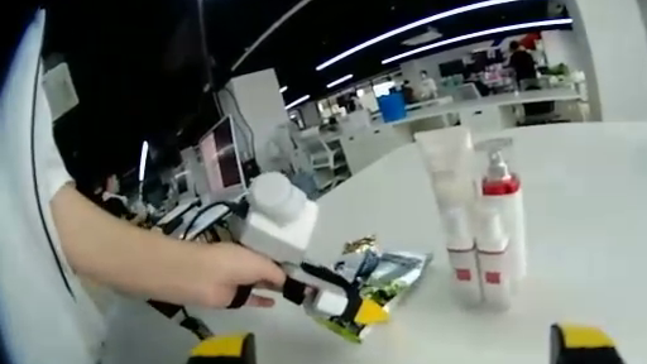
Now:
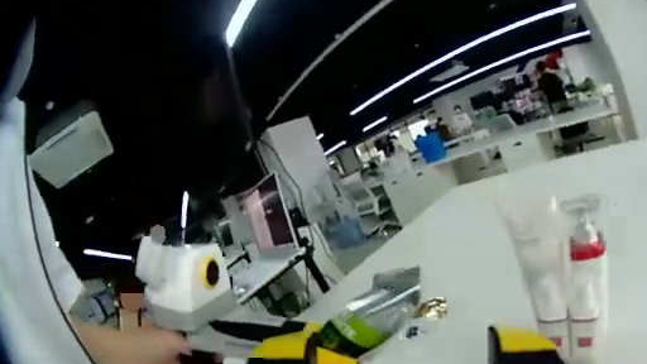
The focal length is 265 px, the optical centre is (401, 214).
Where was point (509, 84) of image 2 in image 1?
[481, 56]
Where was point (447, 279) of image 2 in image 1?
[380, 221]
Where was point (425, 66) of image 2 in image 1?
[398, 28]
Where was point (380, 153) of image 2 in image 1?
[342, 110]
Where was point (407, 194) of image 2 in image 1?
[362, 149]
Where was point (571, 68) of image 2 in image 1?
[548, 52]
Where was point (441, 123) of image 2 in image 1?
[407, 86]
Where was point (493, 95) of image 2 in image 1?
[463, 65]
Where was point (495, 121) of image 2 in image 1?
[460, 89]
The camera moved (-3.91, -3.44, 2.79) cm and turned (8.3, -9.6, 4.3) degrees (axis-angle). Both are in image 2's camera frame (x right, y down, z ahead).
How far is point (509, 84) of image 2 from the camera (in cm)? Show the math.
In image 1: (481, 56)
Lens distortion: too large to triangulate
Estimated depth ~ 429.4 cm
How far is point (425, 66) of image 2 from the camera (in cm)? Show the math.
In image 1: (398, 28)
Lens distortion: too large to triangulate
Estimated depth ~ 454.9 cm
